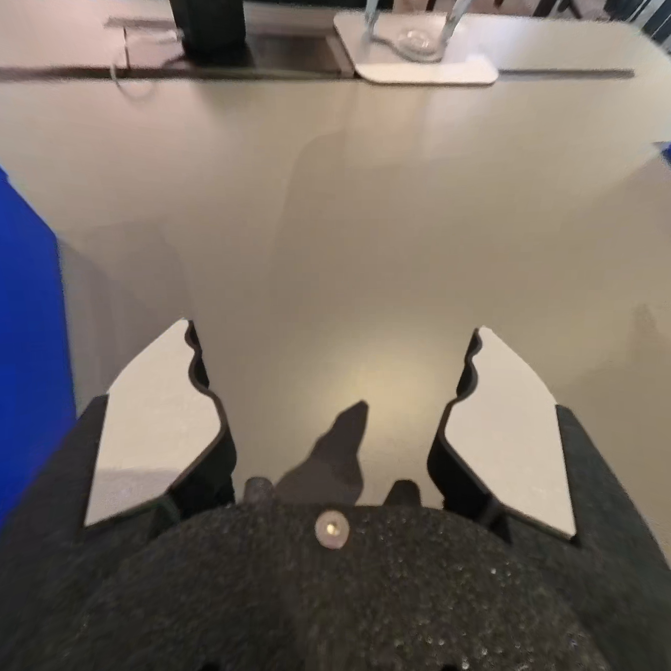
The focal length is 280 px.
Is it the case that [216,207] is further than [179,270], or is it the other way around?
[216,207]

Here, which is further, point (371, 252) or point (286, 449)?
point (371, 252)

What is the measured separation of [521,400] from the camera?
0.267 feet

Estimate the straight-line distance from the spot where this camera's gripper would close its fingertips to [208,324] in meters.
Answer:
0.13

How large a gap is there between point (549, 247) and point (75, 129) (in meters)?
0.50

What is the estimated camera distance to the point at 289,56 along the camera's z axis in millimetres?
370

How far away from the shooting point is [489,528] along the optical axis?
0.06 metres

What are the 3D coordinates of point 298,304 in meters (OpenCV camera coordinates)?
(-0.032, -0.026, 0.241)

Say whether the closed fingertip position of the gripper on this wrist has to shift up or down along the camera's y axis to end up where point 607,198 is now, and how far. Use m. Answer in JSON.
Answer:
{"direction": "up", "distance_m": 0.165}

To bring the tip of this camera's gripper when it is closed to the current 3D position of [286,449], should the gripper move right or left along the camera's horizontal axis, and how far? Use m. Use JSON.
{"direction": "left", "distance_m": 0.034}

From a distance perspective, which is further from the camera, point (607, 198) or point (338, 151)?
point (607, 198)

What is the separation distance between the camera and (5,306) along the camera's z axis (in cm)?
14.3

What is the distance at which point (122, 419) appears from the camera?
72mm

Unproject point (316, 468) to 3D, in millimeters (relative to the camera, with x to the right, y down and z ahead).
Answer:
(-13, 93, 197)

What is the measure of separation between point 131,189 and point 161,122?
0.315ft

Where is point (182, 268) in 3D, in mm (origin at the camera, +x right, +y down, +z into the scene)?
(-129, -56, 237)

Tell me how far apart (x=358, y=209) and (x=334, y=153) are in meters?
0.08

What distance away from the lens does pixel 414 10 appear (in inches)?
80.64

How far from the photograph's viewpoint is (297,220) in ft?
0.90

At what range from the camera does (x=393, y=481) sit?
201 mm

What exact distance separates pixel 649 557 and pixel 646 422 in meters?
0.30

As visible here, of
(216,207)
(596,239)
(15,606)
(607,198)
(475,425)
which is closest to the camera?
(15,606)

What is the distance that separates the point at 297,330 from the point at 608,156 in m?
0.51

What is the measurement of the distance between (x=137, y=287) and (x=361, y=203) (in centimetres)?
22.1

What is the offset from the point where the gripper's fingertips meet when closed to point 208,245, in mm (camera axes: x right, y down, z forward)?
(-112, -70, 106)

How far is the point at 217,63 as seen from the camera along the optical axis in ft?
1.12

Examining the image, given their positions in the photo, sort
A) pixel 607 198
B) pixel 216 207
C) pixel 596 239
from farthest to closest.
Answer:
pixel 607 198 → pixel 596 239 → pixel 216 207
